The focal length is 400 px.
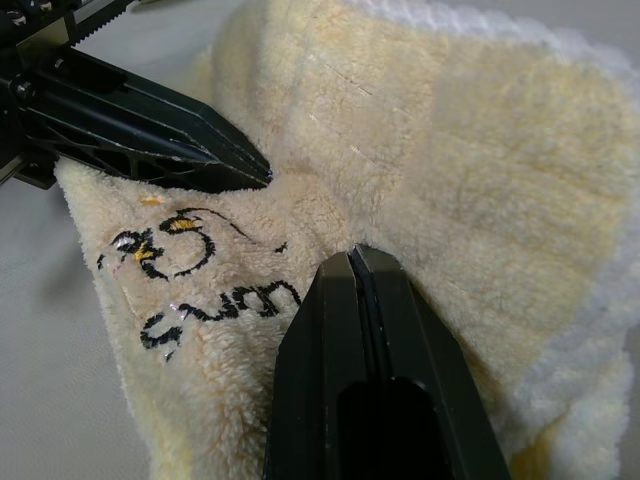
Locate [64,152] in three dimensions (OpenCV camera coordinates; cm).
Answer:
(-7.7, -2.6, 12.0)

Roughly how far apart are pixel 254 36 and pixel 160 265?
7.3cm

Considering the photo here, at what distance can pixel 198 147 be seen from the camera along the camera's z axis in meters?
0.117

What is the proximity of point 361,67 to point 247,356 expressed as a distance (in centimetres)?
6.6

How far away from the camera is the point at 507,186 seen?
0.063m

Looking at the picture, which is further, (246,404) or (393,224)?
(393,224)

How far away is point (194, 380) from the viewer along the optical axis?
6.7 cm

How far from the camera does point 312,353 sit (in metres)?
0.063

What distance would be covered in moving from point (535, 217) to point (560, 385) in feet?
0.097

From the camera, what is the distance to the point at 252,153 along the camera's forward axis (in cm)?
12.3

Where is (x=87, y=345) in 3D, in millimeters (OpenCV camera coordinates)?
(-64, 30, 110)

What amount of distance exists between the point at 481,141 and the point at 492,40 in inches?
0.67

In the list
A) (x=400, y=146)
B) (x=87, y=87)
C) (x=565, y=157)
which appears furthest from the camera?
(x=87, y=87)

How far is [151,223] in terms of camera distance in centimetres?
9.9

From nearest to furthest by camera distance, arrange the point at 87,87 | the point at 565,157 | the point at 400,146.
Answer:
the point at 565,157, the point at 400,146, the point at 87,87

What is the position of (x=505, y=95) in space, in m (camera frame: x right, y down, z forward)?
(0.030, -0.023, 0.063)

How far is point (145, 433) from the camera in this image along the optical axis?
72mm

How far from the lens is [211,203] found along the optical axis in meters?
0.117

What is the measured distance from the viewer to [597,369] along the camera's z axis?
0.208 feet

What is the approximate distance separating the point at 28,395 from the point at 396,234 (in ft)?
0.345

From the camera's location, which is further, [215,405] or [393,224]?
[393,224]

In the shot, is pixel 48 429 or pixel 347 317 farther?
pixel 48 429

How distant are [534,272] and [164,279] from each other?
72mm
